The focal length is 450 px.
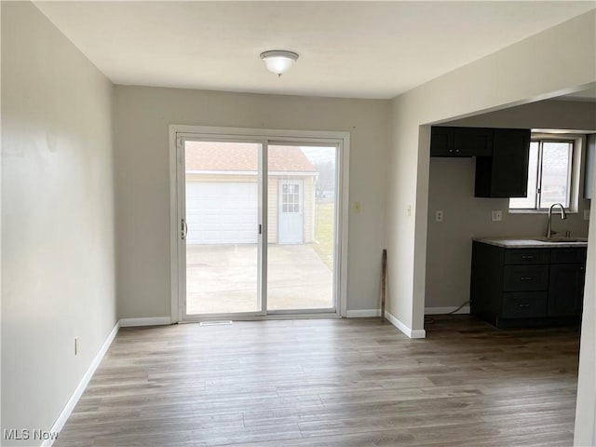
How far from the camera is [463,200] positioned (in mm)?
4977

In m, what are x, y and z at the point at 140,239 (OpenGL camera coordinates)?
(-1.57, -0.16, -4.45)

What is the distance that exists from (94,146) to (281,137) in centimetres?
186

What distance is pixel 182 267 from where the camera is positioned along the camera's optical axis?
4582mm

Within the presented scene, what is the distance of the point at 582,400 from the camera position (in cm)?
226

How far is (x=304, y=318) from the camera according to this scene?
15.9ft

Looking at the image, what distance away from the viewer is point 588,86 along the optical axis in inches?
93.0

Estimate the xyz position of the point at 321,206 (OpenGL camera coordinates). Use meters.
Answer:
(0.26, 0.19, -4.88)

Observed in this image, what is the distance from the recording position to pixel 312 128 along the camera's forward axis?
15.4 ft

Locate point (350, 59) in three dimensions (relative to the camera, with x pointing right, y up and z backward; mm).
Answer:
(382, 1192, -3246)

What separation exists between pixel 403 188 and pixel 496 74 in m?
1.64

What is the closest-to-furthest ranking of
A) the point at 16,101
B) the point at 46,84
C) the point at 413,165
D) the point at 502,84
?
the point at 16,101
the point at 46,84
the point at 502,84
the point at 413,165

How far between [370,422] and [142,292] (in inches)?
107

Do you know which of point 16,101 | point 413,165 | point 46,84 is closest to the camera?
point 16,101

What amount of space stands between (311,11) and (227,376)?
2.57 metres

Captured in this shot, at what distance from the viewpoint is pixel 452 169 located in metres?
4.92

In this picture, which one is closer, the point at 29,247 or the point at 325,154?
the point at 29,247

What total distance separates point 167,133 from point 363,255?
2428mm

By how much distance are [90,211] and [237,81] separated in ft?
5.54

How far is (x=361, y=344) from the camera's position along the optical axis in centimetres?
414

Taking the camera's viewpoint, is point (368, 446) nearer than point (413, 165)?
Yes

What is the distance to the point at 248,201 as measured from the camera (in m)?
4.68

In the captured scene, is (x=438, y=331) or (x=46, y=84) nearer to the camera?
(x=46, y=84)
